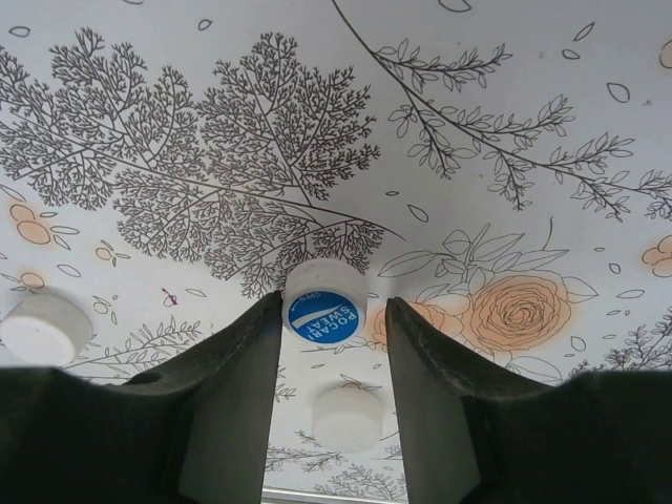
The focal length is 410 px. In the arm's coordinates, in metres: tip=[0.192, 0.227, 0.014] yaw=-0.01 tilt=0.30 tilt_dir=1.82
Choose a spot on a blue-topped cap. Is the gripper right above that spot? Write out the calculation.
Blue-topped cap: pixel (323, 313)
Where the gripper would land: (333, 303)
Error right in the picture: about -0.002 m
Error up in the picture: about 0.005 m (measured in the arm's xy plane; from this camera angle, the point appears below the landing spot)
Picture right, in the arm's axes = (cos(yaw), sin(yaw)) = (cos(-0.01), sin(-0.01)) = (1.000, -0.010)
Picture up, in the arm's axes = (-sin(yaw), cos(yaw)) = (0.010, 1.000)
Move = error right * picture right + error up * picture up = -0.002 * (1.000, -0.010) + 0.005 * (0.010, 1.000) = (-0.002, 0.005) m
Goal = tip + move = (0.192, 0.227) + (-0.002, 0.005) = (0.190, 0.232) m
Distance to move = sqrt((-0.002)^2 + 0.005^2) = 0.005 m
Lined up (within 0.02 m)? 0.005 < 0.02, so yes
